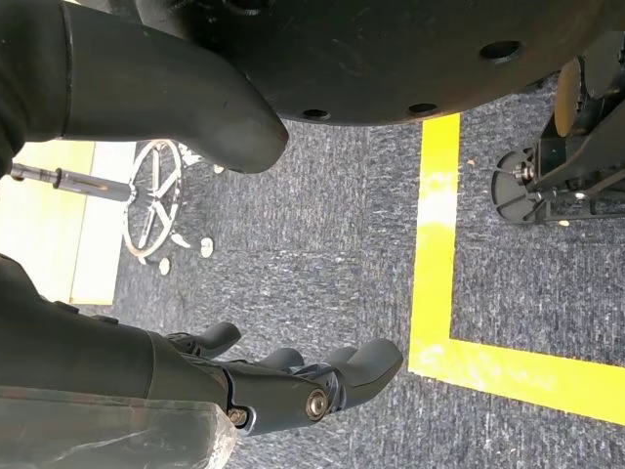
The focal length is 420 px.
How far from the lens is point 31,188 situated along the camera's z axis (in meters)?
1.34

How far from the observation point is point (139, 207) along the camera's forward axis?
1.43 metres

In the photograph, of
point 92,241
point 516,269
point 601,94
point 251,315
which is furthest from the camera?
point 92,241

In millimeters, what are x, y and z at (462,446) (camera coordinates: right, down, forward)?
(256, 363, 731)

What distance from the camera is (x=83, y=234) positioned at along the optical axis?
1517 mm

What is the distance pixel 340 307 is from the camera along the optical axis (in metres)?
0.92

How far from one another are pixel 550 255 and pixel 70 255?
1507mm

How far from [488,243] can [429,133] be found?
0.25 m

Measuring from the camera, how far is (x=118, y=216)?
1461mm

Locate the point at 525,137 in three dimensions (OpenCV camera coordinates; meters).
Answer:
(0.366, -0.167, 0.750)

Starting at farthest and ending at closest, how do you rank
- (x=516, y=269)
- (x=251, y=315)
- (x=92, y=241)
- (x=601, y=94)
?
(x=92, y=241), (x=251, y=315), (x=516, y=269), (x=601, y=94)

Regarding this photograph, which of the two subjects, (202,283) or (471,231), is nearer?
(471,231)

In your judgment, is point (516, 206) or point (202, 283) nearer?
point (516, 206)

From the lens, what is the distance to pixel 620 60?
311mm

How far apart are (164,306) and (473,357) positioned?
3.055ft

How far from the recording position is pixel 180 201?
1.33 meters

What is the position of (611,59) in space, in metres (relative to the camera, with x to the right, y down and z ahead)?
(0.214, -0.126, 0.317)

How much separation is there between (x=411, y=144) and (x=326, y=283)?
13.76 inches

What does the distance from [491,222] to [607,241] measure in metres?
0.17

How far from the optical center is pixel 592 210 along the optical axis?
64.9 centimetres

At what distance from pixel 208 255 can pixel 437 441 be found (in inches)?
29.78

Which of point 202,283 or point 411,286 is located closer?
point 411,286

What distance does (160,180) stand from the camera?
1371 millimetres
